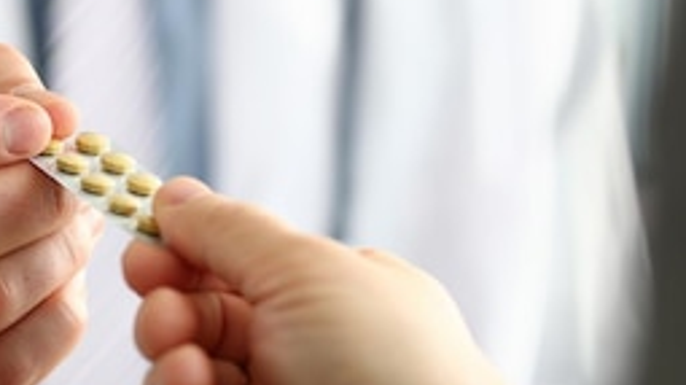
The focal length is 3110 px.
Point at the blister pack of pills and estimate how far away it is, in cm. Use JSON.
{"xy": [103, 179], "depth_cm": 74.8}
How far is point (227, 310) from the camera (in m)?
0.755
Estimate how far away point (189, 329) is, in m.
0.745
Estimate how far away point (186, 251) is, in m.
0.755
